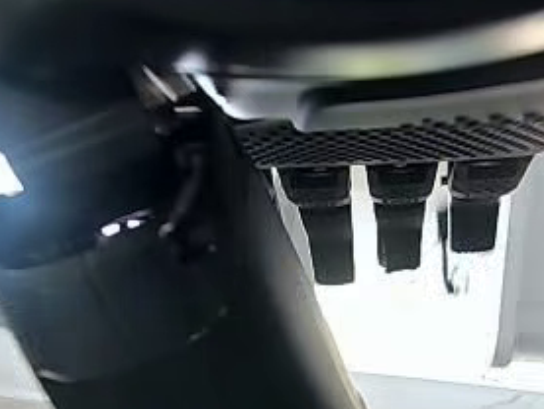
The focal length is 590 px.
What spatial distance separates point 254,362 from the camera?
0.064m

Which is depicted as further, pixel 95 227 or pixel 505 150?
pixel 505 150

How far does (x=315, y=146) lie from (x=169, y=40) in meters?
0.036

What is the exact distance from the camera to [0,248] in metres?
0.064

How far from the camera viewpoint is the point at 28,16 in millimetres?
53

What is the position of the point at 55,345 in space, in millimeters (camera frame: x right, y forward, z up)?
(-23, 64, -15)

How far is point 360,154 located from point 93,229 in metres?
0.044

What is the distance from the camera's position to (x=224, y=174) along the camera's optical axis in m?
0.064

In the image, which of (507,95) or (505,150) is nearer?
(507,95)

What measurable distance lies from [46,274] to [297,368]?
0.028m

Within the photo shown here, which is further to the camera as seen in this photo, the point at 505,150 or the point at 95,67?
the point at 505,150

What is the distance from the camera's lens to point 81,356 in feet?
0.211

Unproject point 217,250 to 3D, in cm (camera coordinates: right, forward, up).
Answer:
(-0.6, 6.2, -0.5)

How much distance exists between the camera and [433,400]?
1.096 metres

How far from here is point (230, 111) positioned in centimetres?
6.5

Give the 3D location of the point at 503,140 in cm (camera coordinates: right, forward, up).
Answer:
(3.2, 8.2, 0.9)

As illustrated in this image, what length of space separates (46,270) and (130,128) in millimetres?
17

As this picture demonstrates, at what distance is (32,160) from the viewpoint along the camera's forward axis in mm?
62

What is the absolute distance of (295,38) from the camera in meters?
0.053

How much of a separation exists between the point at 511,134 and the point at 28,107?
0.184ft
